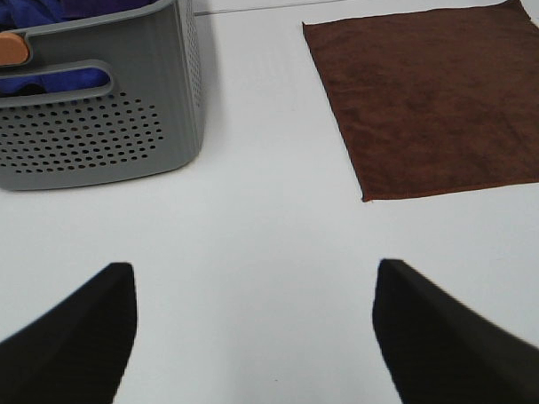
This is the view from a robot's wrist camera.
> Which way should I jog the tool to line it up with the grey perforated basket located at (x=104, y=116), left or right? Answer in a sentence.
For alignment with the grey perforated basket located at (x=104, y=116), the direction of travel is left.
> How far forward along the gripper's pointing direction does the grey perforated basket located at (x=104, y=116) sit relative to the gripper's fingertips? Answer in a sentence.
The axial distance from the jaws to the grey perforated basket located at (x=104, y=116) is 0.285 m.
